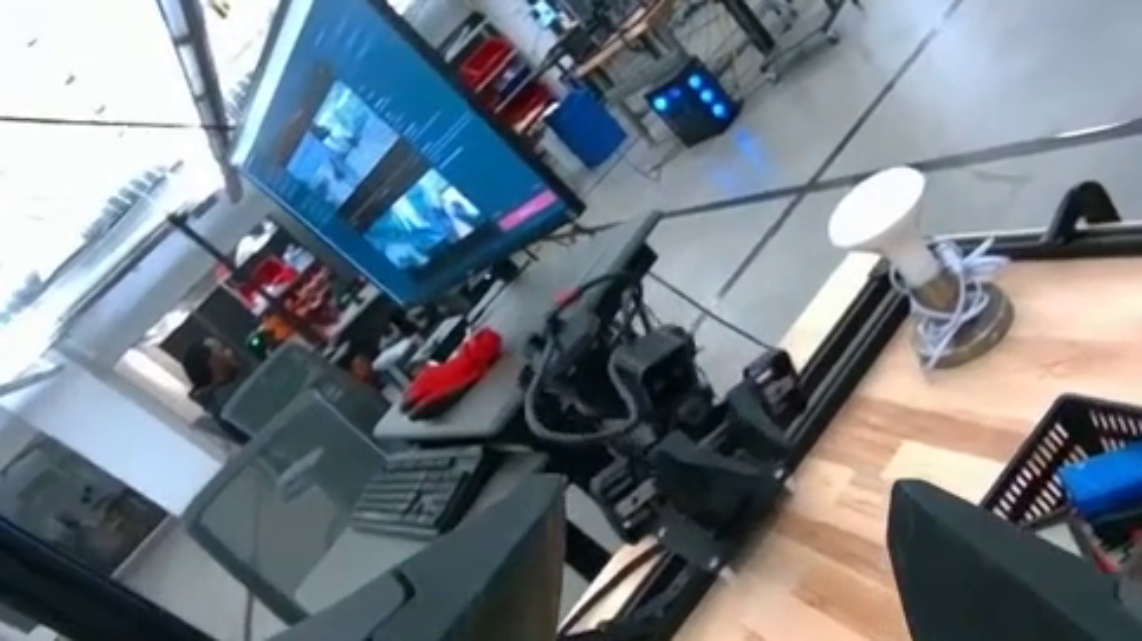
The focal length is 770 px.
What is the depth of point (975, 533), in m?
0.085
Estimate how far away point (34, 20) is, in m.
3.454
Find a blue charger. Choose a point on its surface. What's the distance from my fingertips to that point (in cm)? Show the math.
Where the fingertips would meet: at (733, 508), depth ≈ 10.9 cm
Blue charger: at (1133, 476), depth ≈ 47.6 cm
Ahead = object depth - fingertip depth = 47.6 - 10.9 = 36.7 cm
Right of the fingertips ≈ 28.6 cm
Down from the fingertips ≈ 4.4 cm
Total distance = √(ahead² + right² + down²) = √(36.7² + 28.6² + 4.4²) = 46.7 cm
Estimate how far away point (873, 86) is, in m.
3.922
